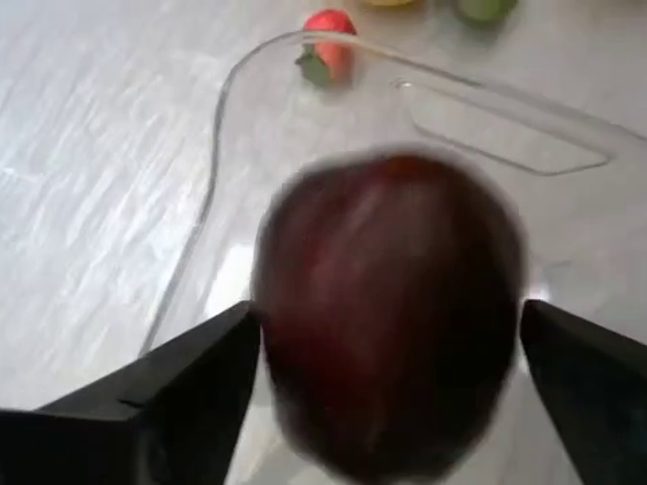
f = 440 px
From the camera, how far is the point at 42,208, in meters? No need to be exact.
around 0.23 m
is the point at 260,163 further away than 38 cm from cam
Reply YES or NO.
NO
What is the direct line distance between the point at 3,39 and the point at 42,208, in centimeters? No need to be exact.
around 10 cm
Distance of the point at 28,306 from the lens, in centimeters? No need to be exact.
around 22 cm
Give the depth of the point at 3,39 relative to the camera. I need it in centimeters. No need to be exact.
around 25 cm
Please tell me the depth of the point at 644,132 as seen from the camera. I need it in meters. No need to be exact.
around 0.24 m
